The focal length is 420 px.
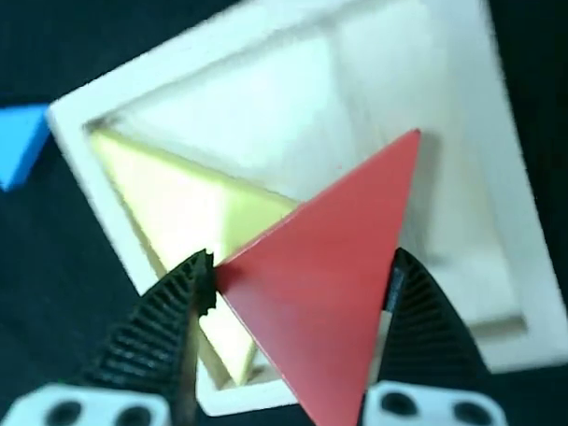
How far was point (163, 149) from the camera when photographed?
0.460ft

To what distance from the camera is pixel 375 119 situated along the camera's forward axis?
120 millimetres

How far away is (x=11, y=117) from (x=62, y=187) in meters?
0.03

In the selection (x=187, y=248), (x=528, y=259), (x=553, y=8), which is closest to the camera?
(x=553, y=8)

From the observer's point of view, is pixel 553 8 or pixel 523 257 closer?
pixel 553 8

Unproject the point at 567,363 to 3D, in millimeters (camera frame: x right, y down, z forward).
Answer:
(86, 46, 130)

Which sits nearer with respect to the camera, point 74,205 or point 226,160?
point 226,160

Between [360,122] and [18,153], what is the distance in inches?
4.62

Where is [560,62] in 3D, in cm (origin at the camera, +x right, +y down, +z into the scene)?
(6.8, -3.7, 10.4)

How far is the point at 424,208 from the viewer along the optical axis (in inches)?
4.93

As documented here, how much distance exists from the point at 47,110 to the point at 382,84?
108 mm

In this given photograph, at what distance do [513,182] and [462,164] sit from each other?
1.4 centimetres

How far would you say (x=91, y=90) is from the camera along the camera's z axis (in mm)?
137

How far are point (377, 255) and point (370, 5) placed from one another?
0.215 feet

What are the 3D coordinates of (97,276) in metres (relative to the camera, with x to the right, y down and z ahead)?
(-0.074, 0.026, 0.169)

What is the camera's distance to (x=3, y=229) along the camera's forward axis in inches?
6.86

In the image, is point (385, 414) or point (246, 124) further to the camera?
point (246, 124)

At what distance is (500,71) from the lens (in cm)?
10.9

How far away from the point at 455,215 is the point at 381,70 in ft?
0.15

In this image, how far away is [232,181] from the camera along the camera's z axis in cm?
13.6

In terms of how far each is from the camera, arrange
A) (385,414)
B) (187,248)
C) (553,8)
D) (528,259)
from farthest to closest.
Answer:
(187,248) → (528,259) → (553,8) → (385,414)

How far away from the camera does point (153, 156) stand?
137 mm

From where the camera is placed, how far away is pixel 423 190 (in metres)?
0.12
